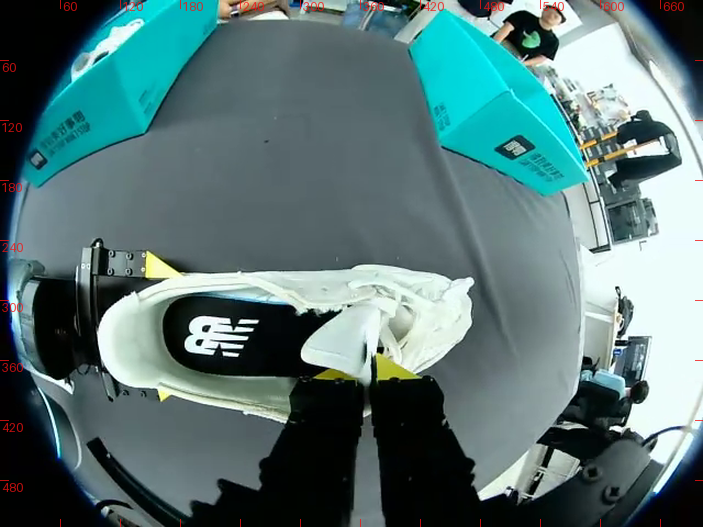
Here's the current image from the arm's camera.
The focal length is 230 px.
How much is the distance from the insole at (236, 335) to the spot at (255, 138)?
0.193 meters
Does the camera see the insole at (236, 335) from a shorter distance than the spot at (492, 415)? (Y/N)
Y
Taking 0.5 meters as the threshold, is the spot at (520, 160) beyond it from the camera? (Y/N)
N
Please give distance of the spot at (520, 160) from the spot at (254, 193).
0.400 meters
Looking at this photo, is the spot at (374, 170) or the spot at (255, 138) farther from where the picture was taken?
The spot at (374, 170)
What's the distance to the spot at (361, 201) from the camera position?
0.232 meters
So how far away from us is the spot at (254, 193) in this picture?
0.190 meters
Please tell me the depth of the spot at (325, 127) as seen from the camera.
0.224 meters
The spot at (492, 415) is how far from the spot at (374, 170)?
0.405 meters
